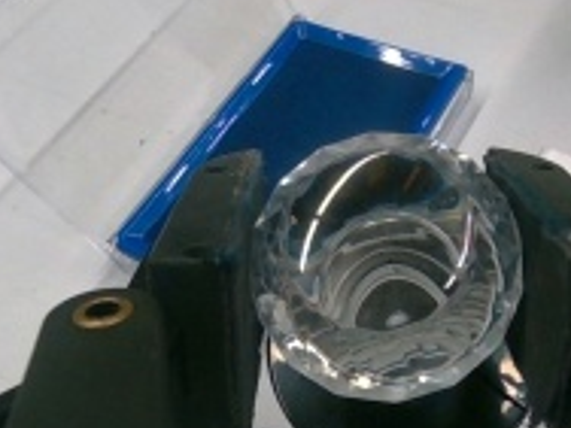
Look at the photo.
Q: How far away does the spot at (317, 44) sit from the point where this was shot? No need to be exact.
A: approximately 29 cm
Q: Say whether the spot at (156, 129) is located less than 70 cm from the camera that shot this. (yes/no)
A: yes
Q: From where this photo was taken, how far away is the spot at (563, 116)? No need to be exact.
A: approximately 26 cm
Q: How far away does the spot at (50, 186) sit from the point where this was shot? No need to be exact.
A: approximately 29 cm
